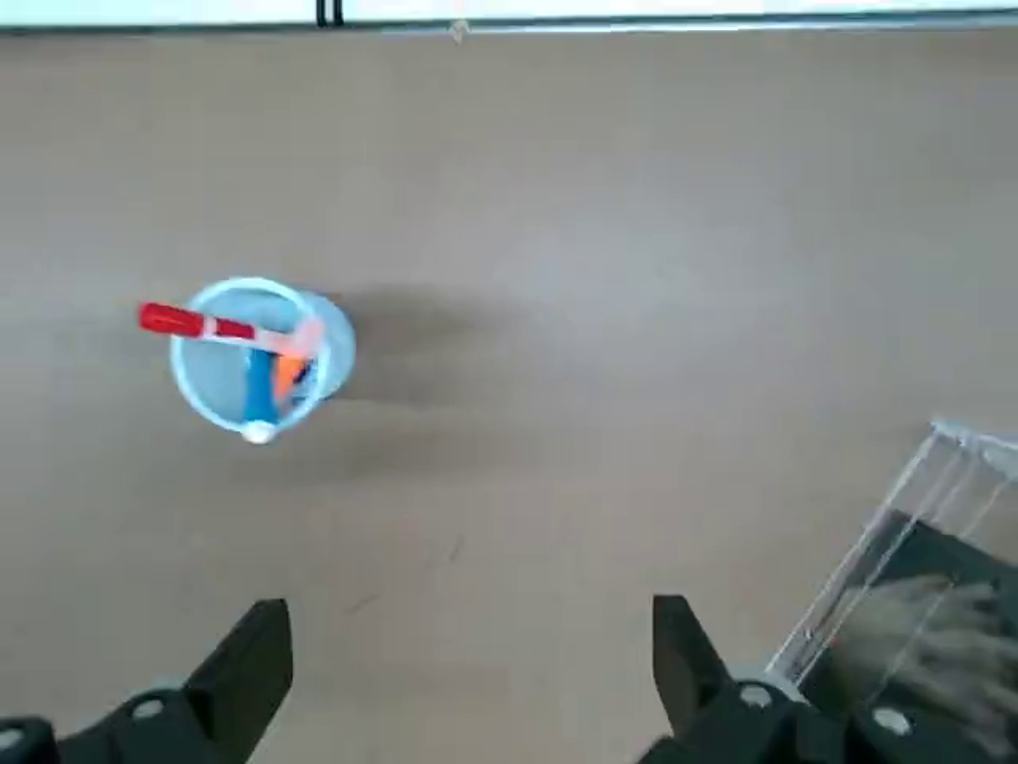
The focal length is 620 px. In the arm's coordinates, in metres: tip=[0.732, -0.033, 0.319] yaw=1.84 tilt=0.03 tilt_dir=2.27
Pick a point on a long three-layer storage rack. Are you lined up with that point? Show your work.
Long three-layer storage rack: at (891, 548)
Going straight down, the gripper lands at: (490, 415)
Gap right in the image ≈ 0.303 m
Gap up in the image ≈ -0.104 m
Image right, in the arm's axes = (cos(yaw), sin(yaw)) = (cos(1.84), sin(1.84)) = (-0.266, 0.964)
Image up, in the arm's axes = (-sin(yaw), cos(yaw)) = (-0.964, -0.266)
Move = gap right · image right + gap up · image up = 0.303 · (-0.266, 0.964) + (-0.104) · (-0.964, -0.266) = (0.020, 0.320) m
Goal = tip + move = (0.732, -0.033) + (0.020, 0.320) = (0.752, 0.287) m
Length of the move = √(0.020² + 0.320²) = 0.321 m
Lined up (within 0.02 m)? 0.321 ≥ 0.02, so no
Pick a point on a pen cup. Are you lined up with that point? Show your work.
Pen cup: at (255, 363)
Going straight down, the gripper lands at: (490, 415)
Gap right in the image ≈ -0.145 m
Gap up in the image ≈ 0.045 m
Image right, in the arm's axes = (cos(yaw), sin(yaw)) = (cos(1.84), sin(1.84)) = (-0.266, 0.964)
Image up, in the arm's axes = (-sin(yaw), cos(yaw)) = (-0.964, -0.266)
Move = gap right · image right + gap up · image up = -0.145 · (-0.266, 0.964) + 0.045 · (-0.964, -0.266) = (-0.005, -0.152) m
Goal = tip + move = (0.732, -0.033) + (-0.005, -0.152) = (0.727, -0.185) m
Length of the move = √((-0.005)² + (-0.152)²) = 0.152 m
Lined up (within 0.02 m)? 0.152 ≥ 0.02, so no
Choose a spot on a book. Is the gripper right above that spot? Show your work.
Book: at (944, 634)
Going straight down, the gripper lands at: (490, 415)
Gap right in the image ≈ 0.298 m
Gap up in the image ≈ -0.138 m
Image right, in the arm's axes = (cos(yaw), sin(yaw)) = (cos(1.84), sin(1.84)) = (-0.266, 0.964)
Image up, in the arm's axes = (-sin(yaw), cos(yaw)) = (-0.964, -0.266)
Move = gap right · image right + gap up · image up = 0.298 · (-0.266, 0.964) + (-0.138) · (-0.964, -0.266) = (0.054, 0.324) m
Goal = tip + move = (0.732, -0.033) + (0.054, 0.324) = (0.786, 0.291) m
Length of the move = √(0.054² + 0.324²) = 0.328 m
Lined up (within 0.02 m)? 0.328 ≥ 0.02, so no
